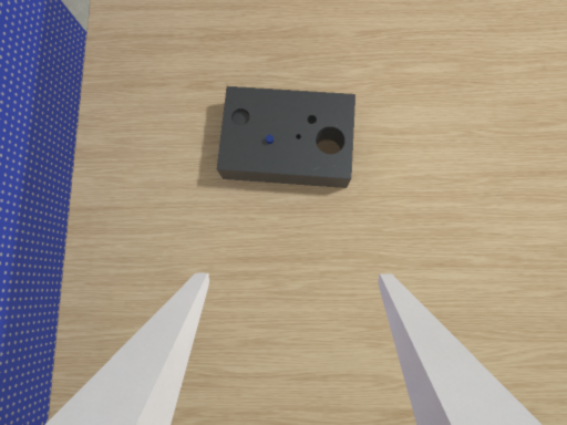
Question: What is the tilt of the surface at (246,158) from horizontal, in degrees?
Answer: 0 degrees.

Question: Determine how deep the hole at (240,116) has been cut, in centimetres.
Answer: 0.7 centimetres.

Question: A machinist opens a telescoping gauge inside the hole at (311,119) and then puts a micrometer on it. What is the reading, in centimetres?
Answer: 1.0 centimetres.

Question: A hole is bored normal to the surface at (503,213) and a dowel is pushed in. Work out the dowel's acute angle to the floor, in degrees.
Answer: 90 degrees.

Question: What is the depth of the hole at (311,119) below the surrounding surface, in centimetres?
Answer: 1.2 centimetres.

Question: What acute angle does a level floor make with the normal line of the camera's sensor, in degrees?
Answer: 79 degrees.

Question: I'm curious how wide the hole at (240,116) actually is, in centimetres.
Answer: 2.0 centimetres.

